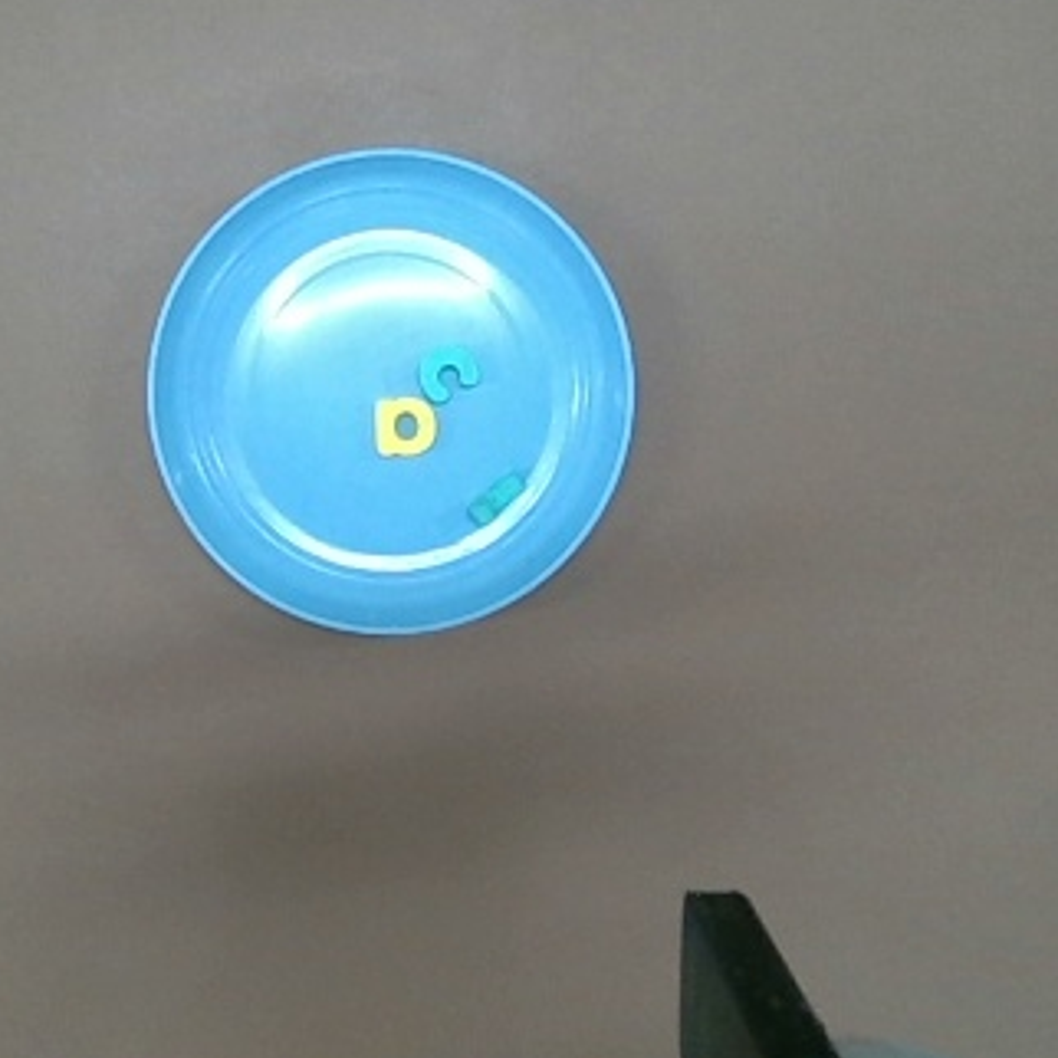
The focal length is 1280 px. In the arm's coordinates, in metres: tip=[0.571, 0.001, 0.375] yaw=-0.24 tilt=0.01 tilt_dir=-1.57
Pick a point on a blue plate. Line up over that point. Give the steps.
Blue plate: at (392, 372)
Spot straight below the gripper: (365, 497)
Offset right in the picture ≈ 0.013 m
Offset up in the picture ≈ 0.053 m
Picture right, in the arm's axes = (cos(yaw), sin(yaw)) = (cos(-0.24), sin(-0.24)) = (0.971, -0.238)
Picture up, in the arm's axes = (-sin(yaw), cos(yaw)) = (0.238, 0.971)
Move = offset right × picture right + offset up × picture up = 0.013 × (0.971, -0.238) + 0.053 × (0.238, 0.971) = (0.025, 0.048) m
New position = tip + move = (0.571, 0.001) + (0.025, 0.048) = (0.596, 0.049) m
Distance to move = √(0.025² + 0.048²) = 0.054 m
Lined up to begin with (within 0.02 m)? 0.054 ≥ 0.02, so no
